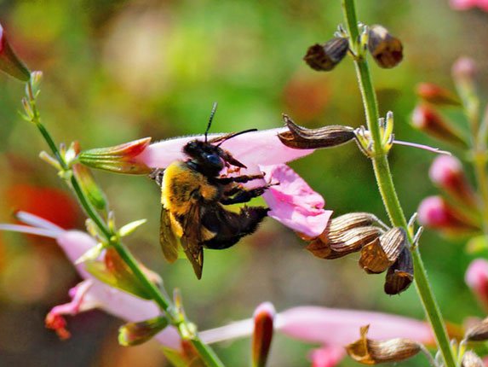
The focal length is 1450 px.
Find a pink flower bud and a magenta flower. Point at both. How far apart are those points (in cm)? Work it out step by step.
Pink flower bud: pixel (262, 336), depth ~ 16.6 cm
Magenta flower: pixel (250, 154), depth ~ 15.8 cm
Difference across the image ~ 2.0 cm
Depth difference = 16.6 - 15.8 = 0.8 cm
Straight-line distance = sqrt(difference across the image**2 + depth difference**2) = sqrt(2.0**2 + 0.8**2) = 2.2 cm
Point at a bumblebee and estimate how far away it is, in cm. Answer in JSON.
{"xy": [205, 200], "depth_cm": 15.8}
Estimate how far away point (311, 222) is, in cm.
14.1
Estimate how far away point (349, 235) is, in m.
0.139
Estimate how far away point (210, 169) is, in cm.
15.7
